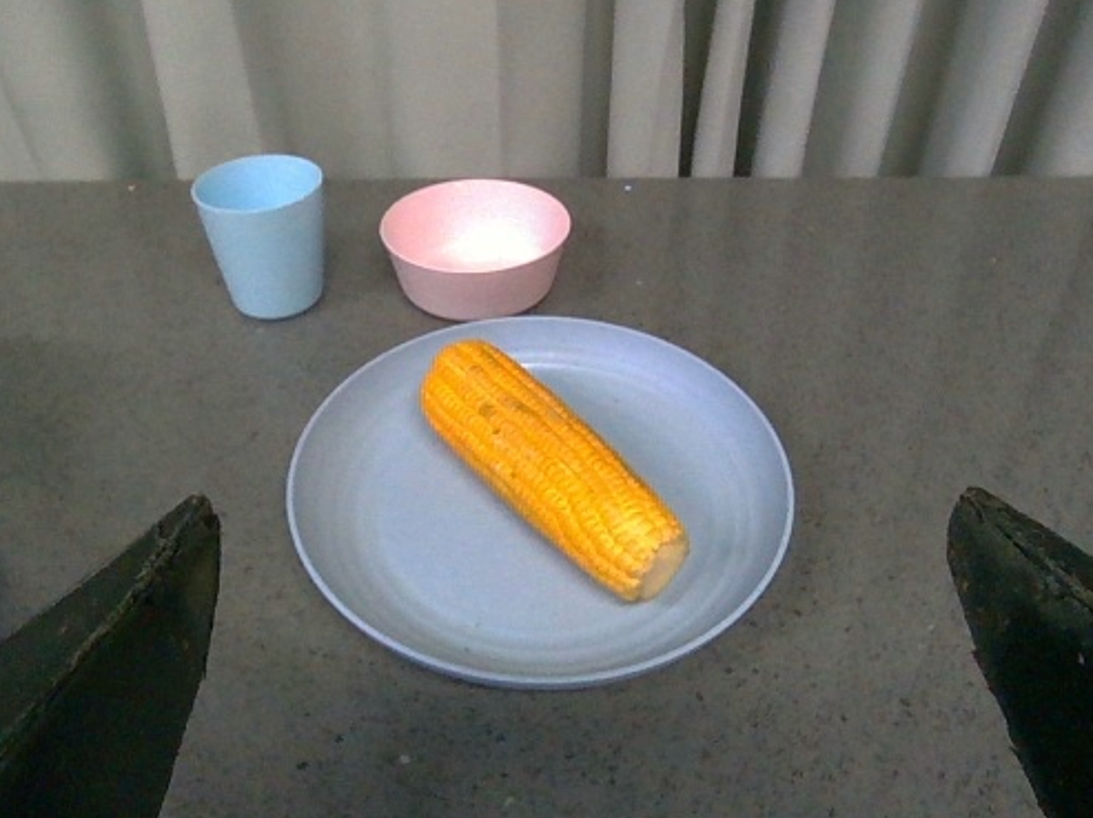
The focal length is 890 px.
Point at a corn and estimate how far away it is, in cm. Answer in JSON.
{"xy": [511, 428], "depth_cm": 38.6}
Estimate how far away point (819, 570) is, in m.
0.379
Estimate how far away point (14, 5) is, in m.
0.637
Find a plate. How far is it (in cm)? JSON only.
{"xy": [406, 542], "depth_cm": 38.8}
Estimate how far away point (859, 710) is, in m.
0.325
